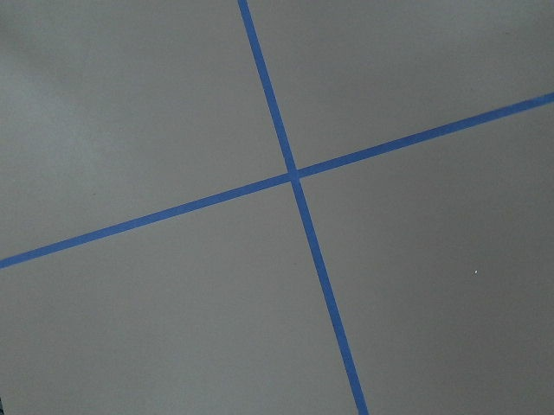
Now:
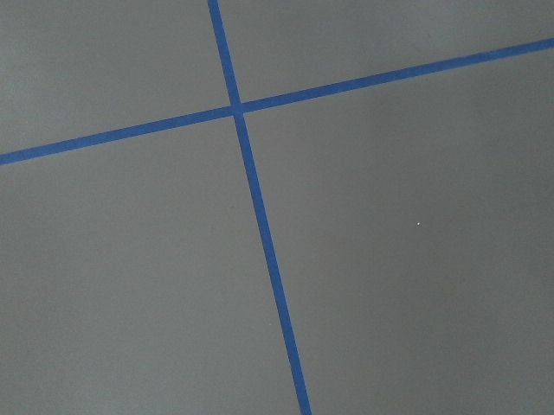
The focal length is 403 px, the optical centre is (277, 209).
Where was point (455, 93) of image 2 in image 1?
[505, 142]
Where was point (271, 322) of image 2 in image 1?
[337, 372]
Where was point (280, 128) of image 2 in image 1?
[334, 189]
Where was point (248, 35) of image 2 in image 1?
[300, 107]
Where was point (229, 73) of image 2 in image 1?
[285, 144]
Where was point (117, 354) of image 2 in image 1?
[200, 402]
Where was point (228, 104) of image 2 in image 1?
[286, 171]
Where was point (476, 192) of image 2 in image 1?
[536, 238]
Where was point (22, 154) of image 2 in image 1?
[115, 228]
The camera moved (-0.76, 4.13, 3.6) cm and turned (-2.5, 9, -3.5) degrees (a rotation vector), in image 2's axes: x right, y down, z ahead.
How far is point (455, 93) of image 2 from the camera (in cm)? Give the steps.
Match in image 1: (505, 142)
Lens distortion: small
Without the rotation = (505, 142) rotated by (2.5, -9, 3.5) degrees = (433, 141)
Parallax in y = 141 − 93 = 48 px
Pixels from centre = 141 − 209 = -68 px
Depth = (focal length × move down − pixels from centre × move ahead) / parallax = (403 × 4.13 − (-68) × 3.6) / 48 = (1664.39 − (-244.8)) / 48 = 1909.19 / 48 = 39.8 cm
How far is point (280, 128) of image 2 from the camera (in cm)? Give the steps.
Match in image 1: (334, 189)
Lens distortion: small
Without the rotation = (334, 189) rotated by (2.5, -9, 3.5) degrees = (272, 173)
Parallax in y = 173 − 128 = 45 px
Pixels from centre = 173 − 209 = -36 px
Depth = (focal length × move down − pixels from centre × move ahead) / parallax = (403 × 4.13 − (-36) × 3.6) / 45 = (1664.39 − (-129.6)) / 45 = 1793.99 / 45 = 39.9 cm
